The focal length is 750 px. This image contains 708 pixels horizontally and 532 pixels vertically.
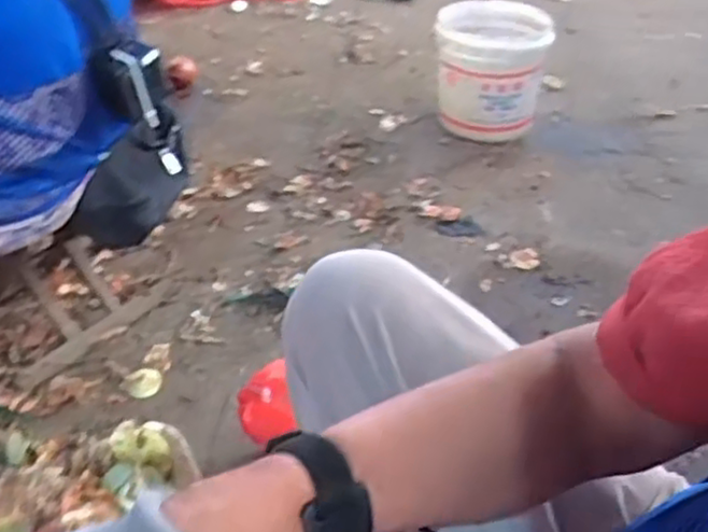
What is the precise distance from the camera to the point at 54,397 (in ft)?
3.511

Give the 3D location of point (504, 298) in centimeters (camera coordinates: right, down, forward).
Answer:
(25.4, 5.5, 125.1)

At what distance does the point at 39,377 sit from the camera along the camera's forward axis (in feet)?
3.510

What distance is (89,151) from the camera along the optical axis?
93.8cm

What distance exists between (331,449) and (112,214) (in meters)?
0.715

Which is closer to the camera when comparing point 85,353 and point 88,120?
point 88,120

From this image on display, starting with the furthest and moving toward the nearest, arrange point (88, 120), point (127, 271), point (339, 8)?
point (339, 8), point (127, 271), point (88, 120)

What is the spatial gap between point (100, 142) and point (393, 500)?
739 millimetres

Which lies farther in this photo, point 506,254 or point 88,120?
point 506,254

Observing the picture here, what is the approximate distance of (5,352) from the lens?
1129 millimetres

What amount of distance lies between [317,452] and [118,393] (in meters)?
0.796

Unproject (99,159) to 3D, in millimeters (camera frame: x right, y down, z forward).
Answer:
(-319, -133, 951)

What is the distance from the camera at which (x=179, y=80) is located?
1.832 metres

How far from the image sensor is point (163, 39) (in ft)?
6.684

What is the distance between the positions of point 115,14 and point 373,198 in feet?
2.229

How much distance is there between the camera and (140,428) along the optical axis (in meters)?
0.668

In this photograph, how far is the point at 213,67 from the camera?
6.560 ft

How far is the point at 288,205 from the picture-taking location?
4.752 feet

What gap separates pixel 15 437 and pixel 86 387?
0.114 meters

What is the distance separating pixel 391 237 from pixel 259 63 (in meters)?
0.889

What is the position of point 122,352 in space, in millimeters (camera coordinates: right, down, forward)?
(-357, 133, 1165)

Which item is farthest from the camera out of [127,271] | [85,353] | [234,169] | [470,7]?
[470,7]

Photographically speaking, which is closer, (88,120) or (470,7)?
(88,120)
